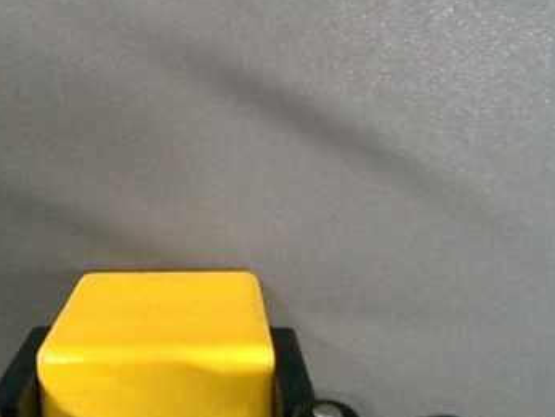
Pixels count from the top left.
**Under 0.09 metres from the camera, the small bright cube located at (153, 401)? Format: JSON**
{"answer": false}

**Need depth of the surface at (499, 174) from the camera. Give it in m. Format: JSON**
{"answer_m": 0.185}

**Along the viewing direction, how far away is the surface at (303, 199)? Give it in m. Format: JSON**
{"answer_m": 0.179}

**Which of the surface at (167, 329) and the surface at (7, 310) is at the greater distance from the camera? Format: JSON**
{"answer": "surface at (7, 310)"}

